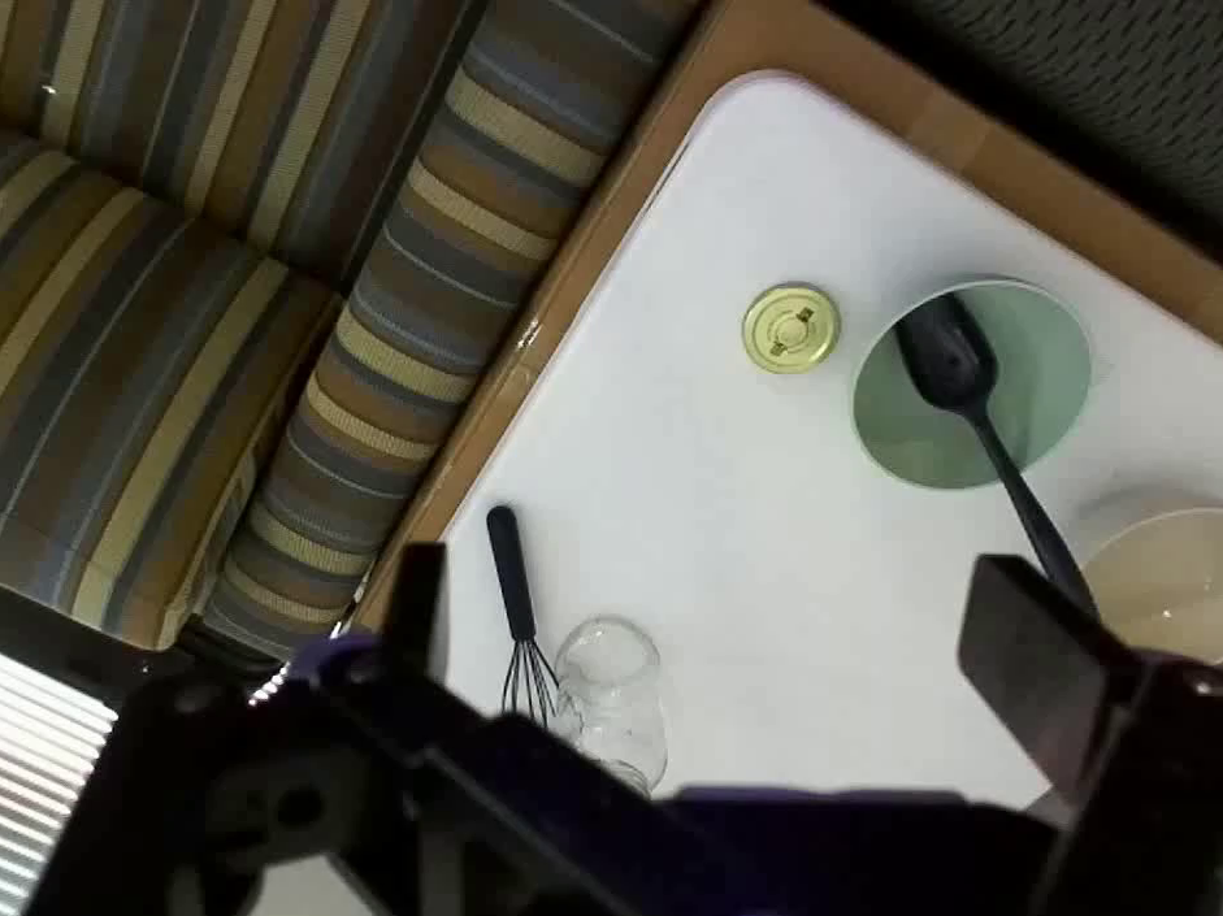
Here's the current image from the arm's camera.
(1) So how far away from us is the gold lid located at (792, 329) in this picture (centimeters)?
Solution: Roughly 68.2 centimeters.
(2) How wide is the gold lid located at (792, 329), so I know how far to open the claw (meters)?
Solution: Something like 0.069 meters.
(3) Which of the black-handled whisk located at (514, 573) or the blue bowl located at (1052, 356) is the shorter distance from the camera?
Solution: The blue bowl, I think.
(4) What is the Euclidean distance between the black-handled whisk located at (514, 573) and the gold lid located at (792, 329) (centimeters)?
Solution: I get 29.9 centimeters.
